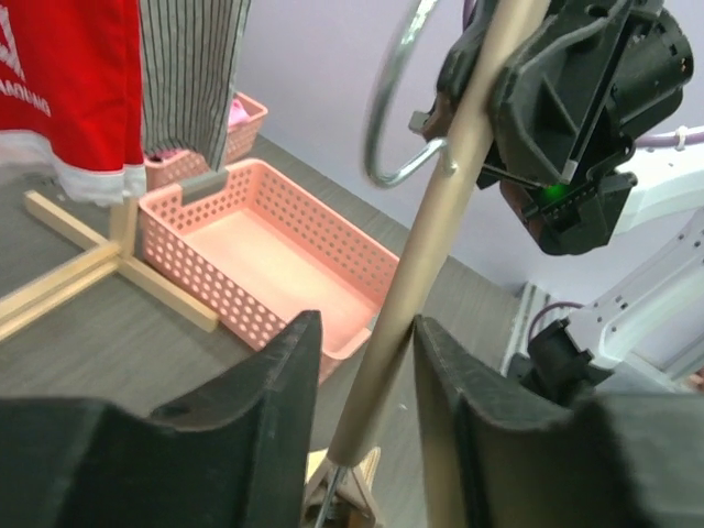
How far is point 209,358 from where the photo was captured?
523 millimetres

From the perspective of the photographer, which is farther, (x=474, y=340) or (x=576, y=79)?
(x=474, y=340)

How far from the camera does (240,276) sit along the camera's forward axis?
2.049ft

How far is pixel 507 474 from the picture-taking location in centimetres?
5.2

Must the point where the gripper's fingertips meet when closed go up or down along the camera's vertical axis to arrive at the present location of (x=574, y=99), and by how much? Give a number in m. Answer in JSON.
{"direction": "up", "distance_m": 0.087}

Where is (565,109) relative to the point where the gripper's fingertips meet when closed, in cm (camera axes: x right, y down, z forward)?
(8.4, -8.2, 4.2)

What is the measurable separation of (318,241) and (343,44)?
14.65 inches

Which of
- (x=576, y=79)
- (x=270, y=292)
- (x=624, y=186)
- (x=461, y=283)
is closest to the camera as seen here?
(x=576, y=79)

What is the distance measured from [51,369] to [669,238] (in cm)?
84.4

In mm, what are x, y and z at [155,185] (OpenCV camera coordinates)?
(-251, -101, 619)

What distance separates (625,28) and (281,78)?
0.782m

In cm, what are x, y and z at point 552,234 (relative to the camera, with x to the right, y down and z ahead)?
(13.7, -2.0, 31.9)

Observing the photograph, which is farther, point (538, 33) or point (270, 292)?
point (270, 292)

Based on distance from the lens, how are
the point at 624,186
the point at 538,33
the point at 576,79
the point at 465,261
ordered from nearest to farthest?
the point at 538,33
the point at 576,79
the point at 624,186
the point at 465,261

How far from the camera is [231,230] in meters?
0.683

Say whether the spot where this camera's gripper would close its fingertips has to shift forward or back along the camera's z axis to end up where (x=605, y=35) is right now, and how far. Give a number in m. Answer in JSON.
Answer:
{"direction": "forward", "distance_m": 0.039}

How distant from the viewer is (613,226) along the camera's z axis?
0.331 metres

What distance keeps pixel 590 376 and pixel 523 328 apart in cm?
25.6

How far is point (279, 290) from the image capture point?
0.631 metres

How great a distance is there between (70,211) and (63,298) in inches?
6.10

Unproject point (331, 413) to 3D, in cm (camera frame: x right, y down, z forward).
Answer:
(-2.2, 16.6, 52.9)

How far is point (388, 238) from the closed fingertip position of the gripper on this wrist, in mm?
679

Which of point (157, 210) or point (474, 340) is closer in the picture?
point (157, 210)

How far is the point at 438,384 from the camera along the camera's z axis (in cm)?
9.3

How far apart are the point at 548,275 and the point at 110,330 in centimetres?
70.6

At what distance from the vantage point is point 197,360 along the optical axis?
0.517 m

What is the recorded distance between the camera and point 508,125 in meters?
0.144
